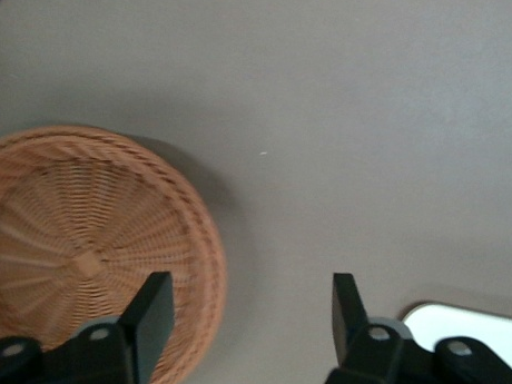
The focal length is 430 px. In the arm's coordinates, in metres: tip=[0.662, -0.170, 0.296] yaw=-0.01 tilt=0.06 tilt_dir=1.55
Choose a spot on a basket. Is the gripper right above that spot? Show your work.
Basket: pixel (50, 227)
Where the gripper would land: (273, 170)
Error right in the image ≈ -0.233 m
Error up in the image ≈ -0.057 m
Image right, in the arm's axes = (cos(yaw), sin(yaw)) = (cos(-0.01), sin(-0.01)) = (1.000, -0.010)
Image up, in the arm's axes = (-sin(yaw), cos(yaw)) = (0.010, 1.000)
Move = error right × image right + error up × image up = -0.233 × (1.000, -0.010) + (-0.057) × (0.010, 1.000) = (-0.234, -0.055) m
Goal = tip + move = (0.662, -0.170) + (-0.234, -0.055) = (0.428, -0.225) m
Distance to move = √((-0.234)² + (-0.055)²) = 0.240 m
Lined up (within 0.02 m)? 0.240 ≥ 0.02, so no
